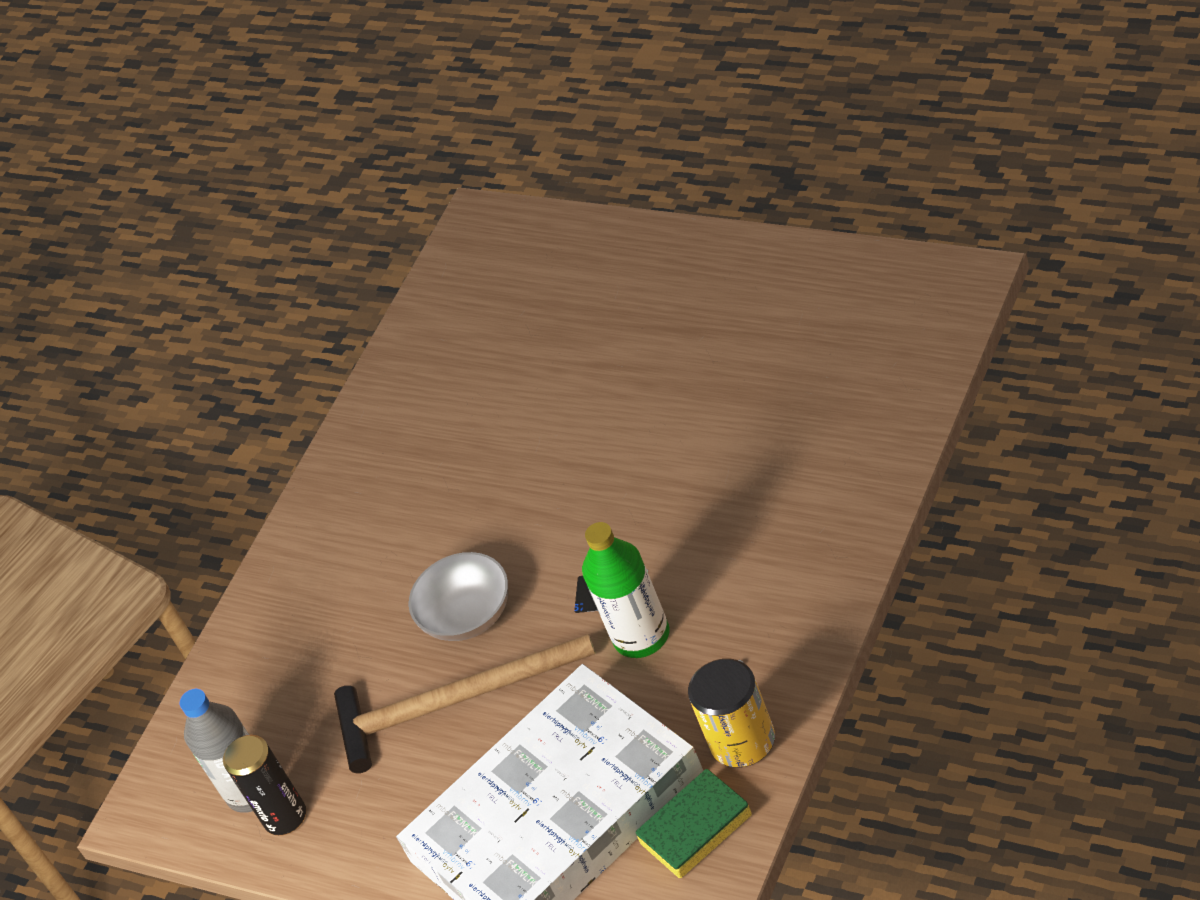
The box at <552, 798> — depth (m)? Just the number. 2.9
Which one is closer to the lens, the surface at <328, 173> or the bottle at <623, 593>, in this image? bottle at <623, 593>
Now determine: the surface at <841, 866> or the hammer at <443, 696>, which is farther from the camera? surface at <841, 866>
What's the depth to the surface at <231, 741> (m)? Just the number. 3.0
